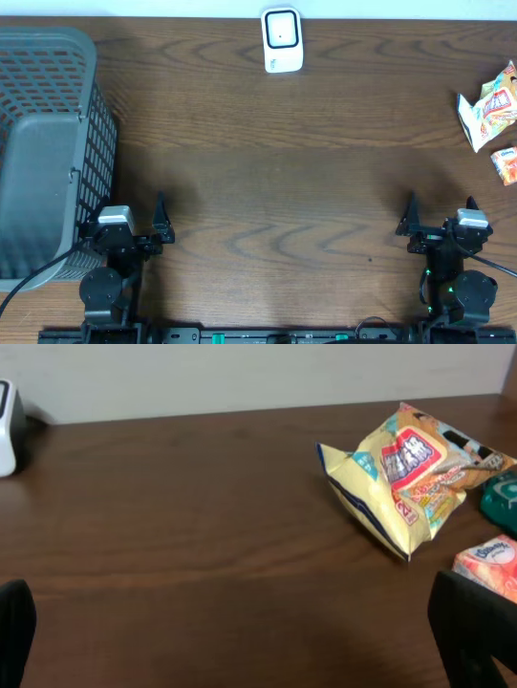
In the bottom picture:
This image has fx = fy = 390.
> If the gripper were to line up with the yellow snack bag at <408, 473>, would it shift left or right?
Right
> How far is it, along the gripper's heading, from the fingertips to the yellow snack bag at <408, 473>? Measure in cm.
Approximately 27.8 centimeters
